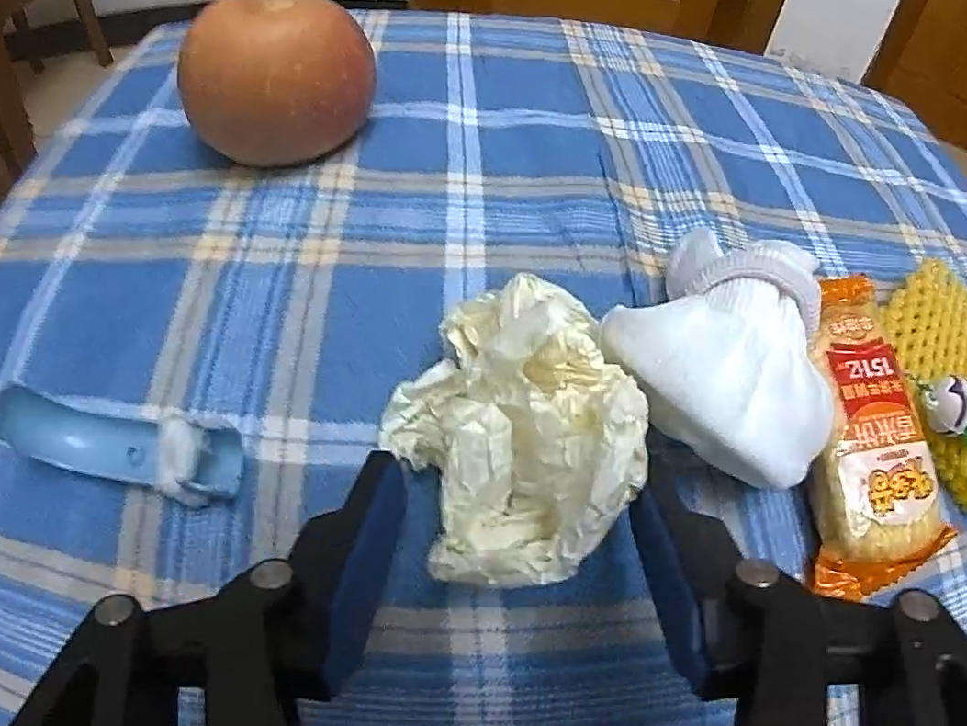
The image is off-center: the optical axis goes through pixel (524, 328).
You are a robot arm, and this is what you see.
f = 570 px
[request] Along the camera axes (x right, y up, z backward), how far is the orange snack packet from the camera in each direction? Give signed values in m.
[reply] (0.097, -0.035, -0.129)
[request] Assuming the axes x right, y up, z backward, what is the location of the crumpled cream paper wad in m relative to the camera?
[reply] (0.001, -0.022, -0.102)
